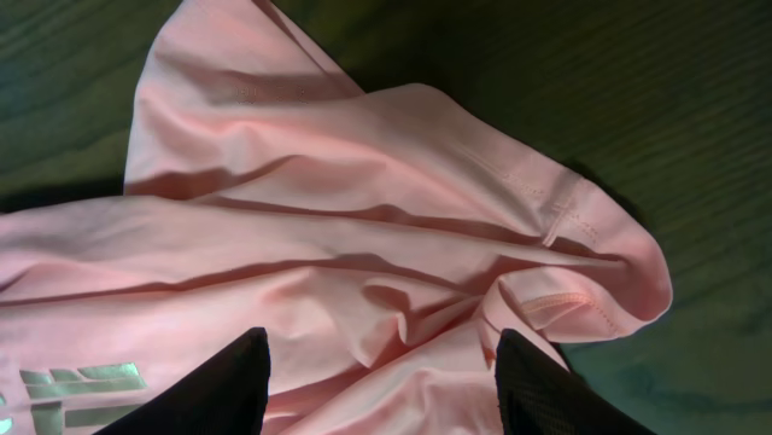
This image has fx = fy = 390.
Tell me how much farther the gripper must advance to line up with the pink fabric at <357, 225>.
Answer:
about 0.094 m
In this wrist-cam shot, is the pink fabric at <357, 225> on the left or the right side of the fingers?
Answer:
left
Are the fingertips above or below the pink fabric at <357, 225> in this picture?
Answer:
below
